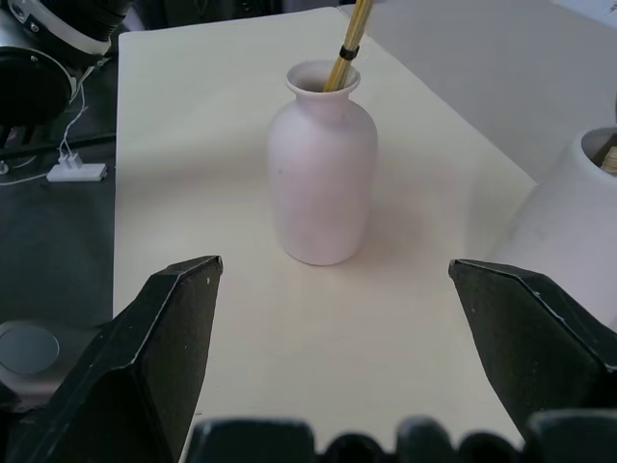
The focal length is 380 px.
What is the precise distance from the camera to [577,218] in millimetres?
184

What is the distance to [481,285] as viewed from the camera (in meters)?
0.09

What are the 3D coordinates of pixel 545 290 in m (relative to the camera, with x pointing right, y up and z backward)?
(0.045, -0.011, -0.071)

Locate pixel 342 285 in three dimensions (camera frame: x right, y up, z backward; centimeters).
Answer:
(3.0, -4.2, -29.6)

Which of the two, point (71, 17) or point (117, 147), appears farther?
point (117, 147)

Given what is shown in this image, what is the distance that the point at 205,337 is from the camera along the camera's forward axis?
89 mm

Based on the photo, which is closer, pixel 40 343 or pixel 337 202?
pixel 337 202

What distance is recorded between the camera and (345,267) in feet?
1.00

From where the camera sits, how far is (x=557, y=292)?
7.1cm

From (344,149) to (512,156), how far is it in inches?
10.37

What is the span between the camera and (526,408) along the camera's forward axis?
72 mm

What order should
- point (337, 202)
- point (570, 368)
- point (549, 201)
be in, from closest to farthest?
1. point (570, 368)
2. point (549, 201)
3. point (337, 202)

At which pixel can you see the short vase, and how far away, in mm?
[320,174], 240 mm

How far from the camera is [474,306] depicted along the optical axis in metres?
0.09

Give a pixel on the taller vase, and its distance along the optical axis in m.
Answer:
(578, 222), 0.185 m

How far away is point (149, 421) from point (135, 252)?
285 millimetres

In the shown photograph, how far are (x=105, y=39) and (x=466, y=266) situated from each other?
1.037ft

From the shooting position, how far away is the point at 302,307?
0.928ft
